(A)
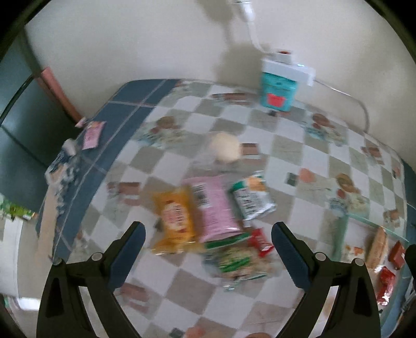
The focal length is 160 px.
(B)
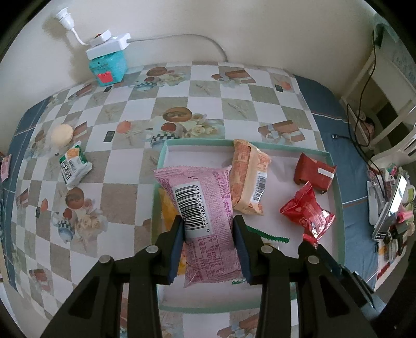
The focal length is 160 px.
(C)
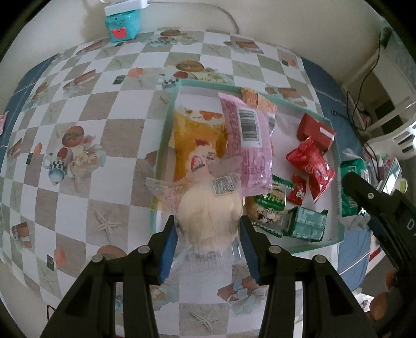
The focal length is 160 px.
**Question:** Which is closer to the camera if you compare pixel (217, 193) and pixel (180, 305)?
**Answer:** Pixel (217, 193)

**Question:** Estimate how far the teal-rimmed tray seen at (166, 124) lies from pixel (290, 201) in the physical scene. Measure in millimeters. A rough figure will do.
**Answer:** 192 millimeters

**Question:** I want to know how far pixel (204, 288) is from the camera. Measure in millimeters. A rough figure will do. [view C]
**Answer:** 162 millimeters

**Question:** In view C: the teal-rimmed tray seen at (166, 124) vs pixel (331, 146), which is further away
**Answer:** Pixel (331, 146)

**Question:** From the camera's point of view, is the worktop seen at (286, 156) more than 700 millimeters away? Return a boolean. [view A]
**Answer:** False

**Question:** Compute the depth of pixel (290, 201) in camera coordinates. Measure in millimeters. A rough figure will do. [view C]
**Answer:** 200 millimeters

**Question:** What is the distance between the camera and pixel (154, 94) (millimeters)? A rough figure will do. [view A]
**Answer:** 420 millimeters

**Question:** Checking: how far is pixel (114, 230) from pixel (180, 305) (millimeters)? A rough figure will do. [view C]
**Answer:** 125 millimeters

